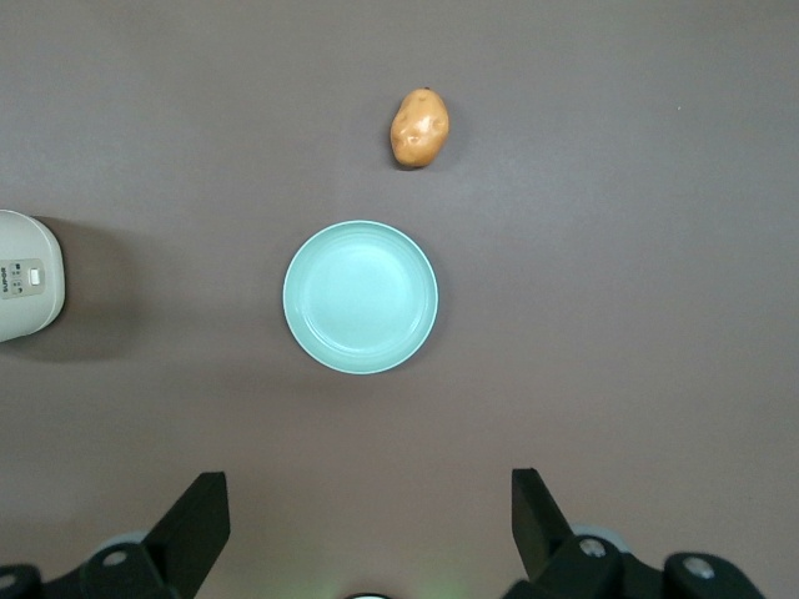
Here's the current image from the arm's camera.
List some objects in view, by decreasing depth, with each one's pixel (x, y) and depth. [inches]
- light blue plate: [360, 297], 24.7 in
- white rice cooker: [31, 267], 22.1 in
- brown potato: [420, 126], 22.0 in

